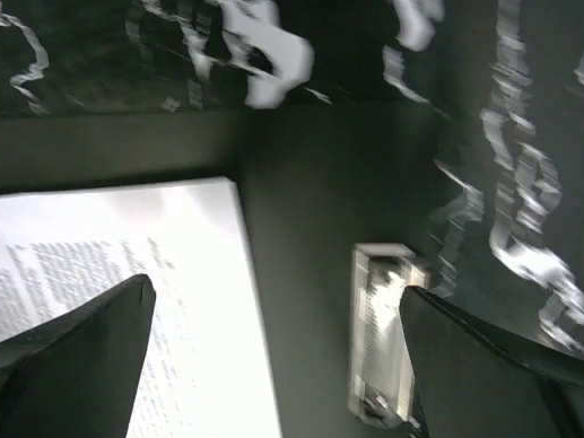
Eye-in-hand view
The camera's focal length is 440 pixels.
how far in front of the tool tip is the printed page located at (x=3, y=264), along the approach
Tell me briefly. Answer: 1.7 in from the fingertips.
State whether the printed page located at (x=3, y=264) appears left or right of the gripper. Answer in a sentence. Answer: That's left.
